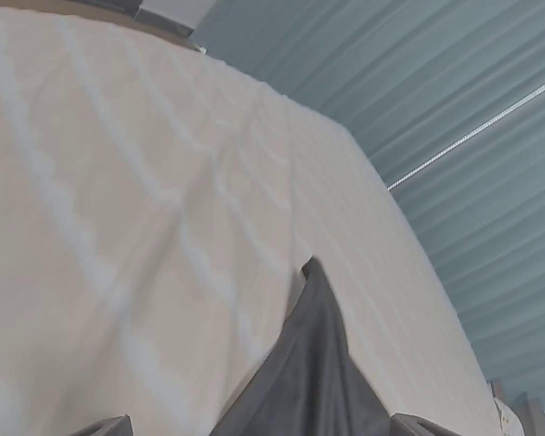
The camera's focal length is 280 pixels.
Q1. What depth does the camera see the point at (422, 143) at? Reply in plain English.
A1. Close to 130.0 cm.

Q2. How much extra distance from the camera does the point at (507, 399) have compared with the point at (200, 396)? Reply in plain English.
A2. My estimate is 105.1 cm.

Q3. I wonder if the point at (151, 293) is further away from the camera than the point at (381, 362).
A3. No

